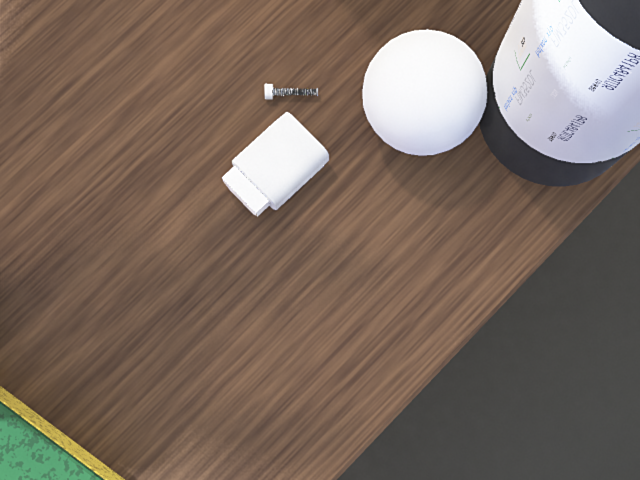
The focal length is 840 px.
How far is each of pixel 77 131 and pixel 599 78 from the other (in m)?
0.250

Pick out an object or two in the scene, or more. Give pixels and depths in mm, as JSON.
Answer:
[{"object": "ball", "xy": [424, 92], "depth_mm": 355}, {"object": "bolt", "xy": [272, 91], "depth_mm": 408}]

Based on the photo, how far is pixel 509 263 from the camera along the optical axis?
396mm

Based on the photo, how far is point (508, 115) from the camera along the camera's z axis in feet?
1.188

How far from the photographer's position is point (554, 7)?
27.8cm

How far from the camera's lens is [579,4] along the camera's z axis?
10.26 inches

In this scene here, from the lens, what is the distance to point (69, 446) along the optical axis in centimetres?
36.6

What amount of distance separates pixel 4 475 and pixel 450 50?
0.856 feet

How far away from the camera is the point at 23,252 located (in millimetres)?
400

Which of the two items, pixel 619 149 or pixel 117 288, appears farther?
pixel 117 288

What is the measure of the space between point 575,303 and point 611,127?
2.453 ft

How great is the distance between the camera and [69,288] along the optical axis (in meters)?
0.396

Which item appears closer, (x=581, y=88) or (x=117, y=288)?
(x=581, y=88)

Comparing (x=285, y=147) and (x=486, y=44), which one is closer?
(x=285, y=147)

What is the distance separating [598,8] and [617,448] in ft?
2.787

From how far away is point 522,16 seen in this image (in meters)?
0.316

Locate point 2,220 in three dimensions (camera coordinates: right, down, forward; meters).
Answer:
(-0.153, -0.009, 0.403)

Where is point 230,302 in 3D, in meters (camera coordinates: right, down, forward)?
(-0.042, 0.029, 0.394)
